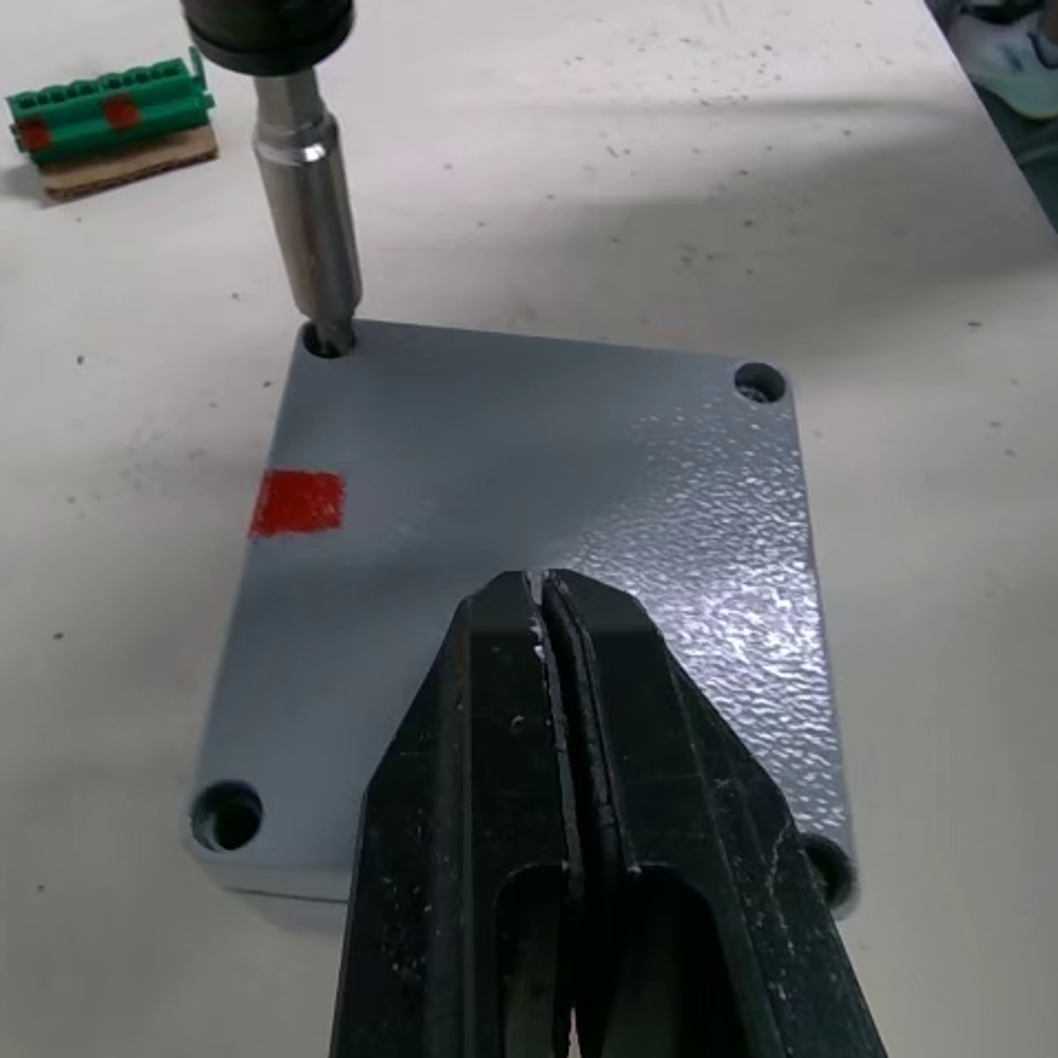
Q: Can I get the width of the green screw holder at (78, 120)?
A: ~0.016 metres
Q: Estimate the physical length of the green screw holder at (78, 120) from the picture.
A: ~0.047 metres
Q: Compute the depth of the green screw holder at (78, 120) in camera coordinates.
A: ~0.207 metres
